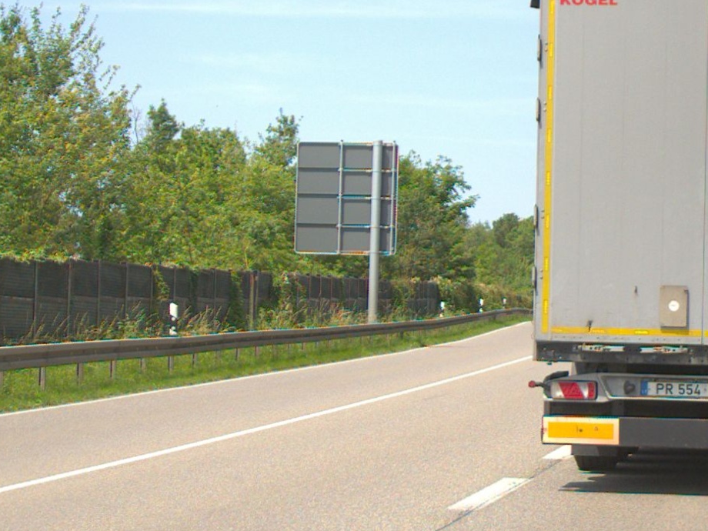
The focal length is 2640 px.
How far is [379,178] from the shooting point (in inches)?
3050

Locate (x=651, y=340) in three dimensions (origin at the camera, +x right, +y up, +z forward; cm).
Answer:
(218, -55, 1930)

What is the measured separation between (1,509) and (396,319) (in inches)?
2311

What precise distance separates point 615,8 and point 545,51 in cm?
64

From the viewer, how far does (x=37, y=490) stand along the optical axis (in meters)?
20.1

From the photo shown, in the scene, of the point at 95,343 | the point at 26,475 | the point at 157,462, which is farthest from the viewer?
the point at 95,343

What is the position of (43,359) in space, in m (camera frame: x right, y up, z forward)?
(-4.20, -1.27, 35.65)

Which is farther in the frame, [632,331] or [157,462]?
[157,462]

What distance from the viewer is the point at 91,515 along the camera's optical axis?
17936 mm

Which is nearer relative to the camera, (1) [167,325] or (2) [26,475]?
(2) [26,475]

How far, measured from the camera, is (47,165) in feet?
147

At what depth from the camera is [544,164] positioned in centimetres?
1945

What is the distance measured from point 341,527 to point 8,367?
17.4 m

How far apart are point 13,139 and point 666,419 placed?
26177 mm

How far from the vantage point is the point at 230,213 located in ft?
254

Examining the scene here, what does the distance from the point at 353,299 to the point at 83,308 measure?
30052 millimetres

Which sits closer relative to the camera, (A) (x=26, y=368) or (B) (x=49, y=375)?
(A) (x=26, y=368)

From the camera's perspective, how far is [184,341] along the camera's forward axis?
43569 mm

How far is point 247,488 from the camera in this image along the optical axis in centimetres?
2042

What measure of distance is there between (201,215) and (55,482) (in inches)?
1879

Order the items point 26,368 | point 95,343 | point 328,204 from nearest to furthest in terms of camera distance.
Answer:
point 26,368, point 95,343, point 328,204

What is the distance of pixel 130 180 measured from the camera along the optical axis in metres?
58.1

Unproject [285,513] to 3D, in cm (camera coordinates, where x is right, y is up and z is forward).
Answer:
(-47, -169, 1810)
